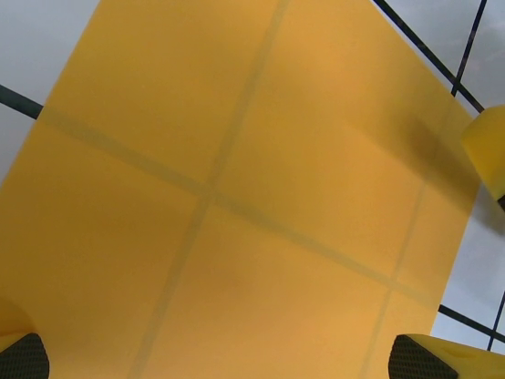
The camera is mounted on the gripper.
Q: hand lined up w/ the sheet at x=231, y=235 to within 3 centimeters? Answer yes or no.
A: yes
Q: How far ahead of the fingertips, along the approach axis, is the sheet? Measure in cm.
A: Still 3.5 centimeters.
